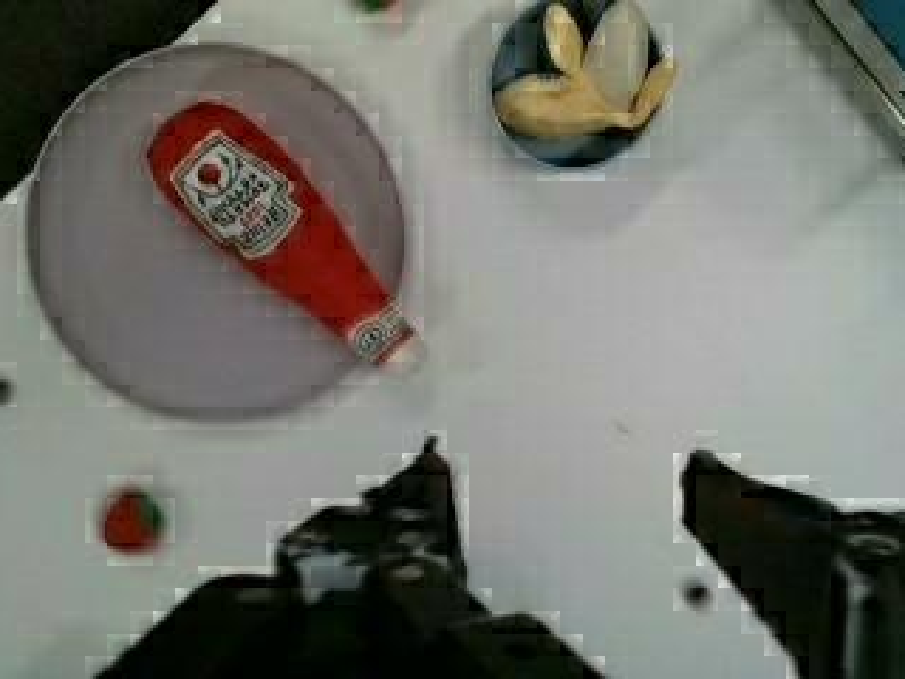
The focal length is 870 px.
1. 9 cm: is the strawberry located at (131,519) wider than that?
no
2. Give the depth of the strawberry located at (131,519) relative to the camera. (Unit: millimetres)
579 mm
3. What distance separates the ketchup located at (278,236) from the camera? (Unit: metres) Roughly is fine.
0.54 m
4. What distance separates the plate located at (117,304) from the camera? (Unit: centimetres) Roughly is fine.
57 cm
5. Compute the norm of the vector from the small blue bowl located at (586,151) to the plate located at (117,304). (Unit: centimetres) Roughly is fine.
33 cm
